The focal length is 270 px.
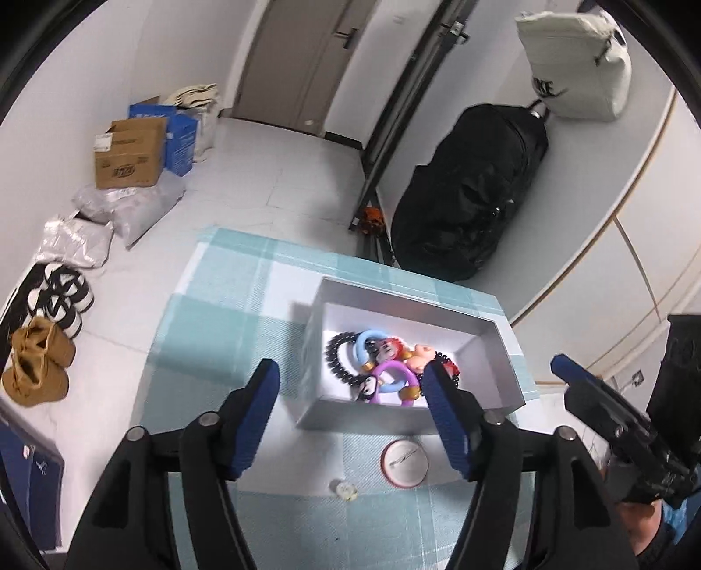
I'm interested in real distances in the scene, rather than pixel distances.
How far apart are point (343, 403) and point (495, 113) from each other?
557 millimetres

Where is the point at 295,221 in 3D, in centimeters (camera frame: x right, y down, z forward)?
(-22.7, -32.7, 108.7)

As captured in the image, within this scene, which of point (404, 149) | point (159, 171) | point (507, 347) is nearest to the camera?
point (507, 347)

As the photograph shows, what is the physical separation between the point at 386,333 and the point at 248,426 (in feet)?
0.615

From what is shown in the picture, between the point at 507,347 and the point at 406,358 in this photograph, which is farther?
the point at 507,347

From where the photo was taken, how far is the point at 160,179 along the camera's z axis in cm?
75.8

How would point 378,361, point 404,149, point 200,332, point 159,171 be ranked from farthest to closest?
1. point 404,149
2. point 159,171
3. point 378,361
4. point 200,332

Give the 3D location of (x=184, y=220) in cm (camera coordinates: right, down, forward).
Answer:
(-62.2, -29.6, 84.8)

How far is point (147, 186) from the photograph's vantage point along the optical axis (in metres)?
0.699

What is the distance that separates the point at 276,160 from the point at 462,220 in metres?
1.373

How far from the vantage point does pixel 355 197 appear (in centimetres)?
144.0

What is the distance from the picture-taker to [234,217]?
0.961 metres

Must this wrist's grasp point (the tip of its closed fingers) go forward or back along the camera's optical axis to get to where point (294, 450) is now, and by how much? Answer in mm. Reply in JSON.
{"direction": "forward", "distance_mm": 33}

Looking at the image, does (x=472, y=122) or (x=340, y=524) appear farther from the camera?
(x=472, y=122)

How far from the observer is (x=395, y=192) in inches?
45.69

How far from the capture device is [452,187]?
1.491ft

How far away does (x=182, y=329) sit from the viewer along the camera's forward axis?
185 mm

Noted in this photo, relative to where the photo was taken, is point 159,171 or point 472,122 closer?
point 472,122

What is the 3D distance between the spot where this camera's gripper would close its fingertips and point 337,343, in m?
0.102

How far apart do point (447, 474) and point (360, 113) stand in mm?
2459

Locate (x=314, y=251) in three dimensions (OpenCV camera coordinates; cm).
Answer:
(-4.2, -5.6, 31.6)

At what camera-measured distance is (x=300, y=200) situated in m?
1.219

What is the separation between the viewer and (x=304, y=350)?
0.208 metres

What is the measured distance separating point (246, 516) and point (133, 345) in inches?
24.33

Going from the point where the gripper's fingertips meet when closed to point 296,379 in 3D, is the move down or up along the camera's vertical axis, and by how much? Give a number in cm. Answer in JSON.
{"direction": "down", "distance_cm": 2.8}

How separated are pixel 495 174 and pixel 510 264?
0.630 ft

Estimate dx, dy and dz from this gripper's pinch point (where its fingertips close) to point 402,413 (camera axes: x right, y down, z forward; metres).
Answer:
(0.033, 0.036, 0.025)
